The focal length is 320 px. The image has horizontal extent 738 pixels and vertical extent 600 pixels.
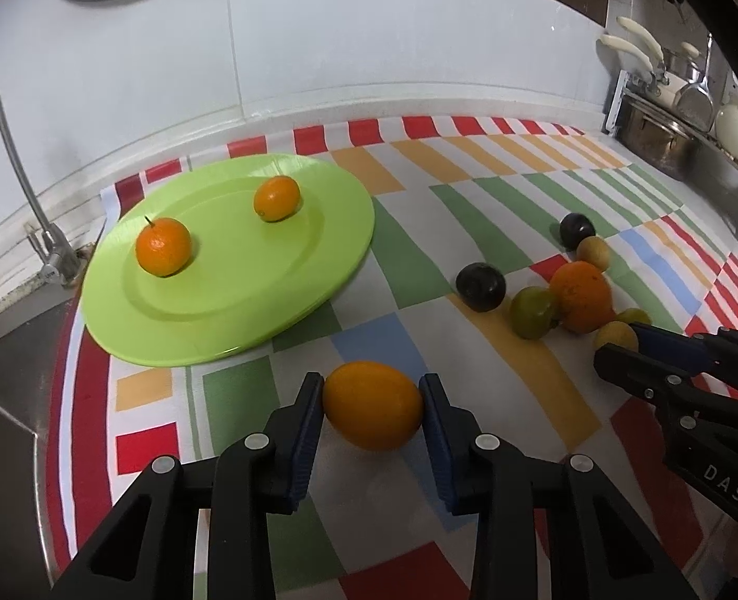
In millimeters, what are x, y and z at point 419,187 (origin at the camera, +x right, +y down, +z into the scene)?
(43, -97, 263)

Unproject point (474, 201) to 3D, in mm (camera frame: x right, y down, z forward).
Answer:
(89, -83, 251)

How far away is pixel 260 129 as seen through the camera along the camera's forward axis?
0.974 ft

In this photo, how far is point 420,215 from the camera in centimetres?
23.5

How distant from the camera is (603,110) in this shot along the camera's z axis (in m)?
0.48

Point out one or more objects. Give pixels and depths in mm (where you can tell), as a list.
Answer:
- tap [14,165]
- stem [149,222]
- oval orange fruit [373,404]: 97 mm
- striped cloth [480,196]: 256 mm
- green plate [271,291]: 171 mm

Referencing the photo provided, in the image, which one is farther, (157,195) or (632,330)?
(157,195)

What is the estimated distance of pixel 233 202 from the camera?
24.0 centimetres

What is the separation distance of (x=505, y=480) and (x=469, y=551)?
67 mm

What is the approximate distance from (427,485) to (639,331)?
0.14 m

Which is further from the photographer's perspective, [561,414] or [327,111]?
[327,111]

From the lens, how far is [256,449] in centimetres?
7.2

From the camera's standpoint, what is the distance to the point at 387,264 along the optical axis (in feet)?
0.65

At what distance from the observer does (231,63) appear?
0.24 metres

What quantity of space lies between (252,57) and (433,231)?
262mm

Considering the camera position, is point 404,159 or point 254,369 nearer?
point 254,369

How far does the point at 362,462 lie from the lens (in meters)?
0.12

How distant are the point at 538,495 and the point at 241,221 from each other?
0.24m
